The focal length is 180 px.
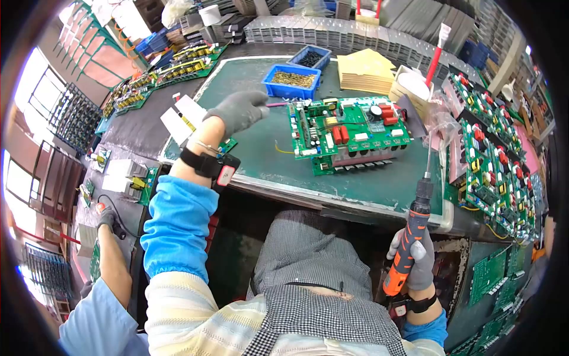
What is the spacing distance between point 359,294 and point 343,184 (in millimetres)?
273

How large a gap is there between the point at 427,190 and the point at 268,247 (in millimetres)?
444

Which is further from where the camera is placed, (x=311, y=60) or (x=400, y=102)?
(x=311, y=60)

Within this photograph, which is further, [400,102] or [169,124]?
[169,124]

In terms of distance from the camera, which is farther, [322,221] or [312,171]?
[322,221]

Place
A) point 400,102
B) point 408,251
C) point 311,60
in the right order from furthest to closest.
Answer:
point 311,60 > point 400,102 > point 408,251

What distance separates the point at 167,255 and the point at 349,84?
56.8cm

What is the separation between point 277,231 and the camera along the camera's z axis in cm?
52.7

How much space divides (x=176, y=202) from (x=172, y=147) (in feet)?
1.15

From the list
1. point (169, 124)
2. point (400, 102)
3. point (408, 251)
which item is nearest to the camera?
point (408, 251)

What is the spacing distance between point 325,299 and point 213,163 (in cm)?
29.0

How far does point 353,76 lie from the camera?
1.396 ft

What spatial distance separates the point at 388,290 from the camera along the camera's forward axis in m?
0.26

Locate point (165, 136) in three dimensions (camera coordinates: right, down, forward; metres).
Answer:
(-0.402, -0.131, 0.518)

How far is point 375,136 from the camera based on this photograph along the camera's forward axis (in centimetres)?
29.6

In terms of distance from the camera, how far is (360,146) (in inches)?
11.61

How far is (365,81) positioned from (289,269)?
54.8 centimetres

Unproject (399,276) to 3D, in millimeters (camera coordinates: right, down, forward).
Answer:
(212, 184, 242)

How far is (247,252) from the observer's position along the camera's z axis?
43.21 inches

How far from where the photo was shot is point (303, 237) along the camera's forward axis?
1.648ft

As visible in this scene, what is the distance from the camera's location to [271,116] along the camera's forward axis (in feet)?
1.52

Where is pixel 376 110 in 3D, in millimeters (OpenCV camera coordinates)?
(168, -118, 283)

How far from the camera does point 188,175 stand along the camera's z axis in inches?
9.94
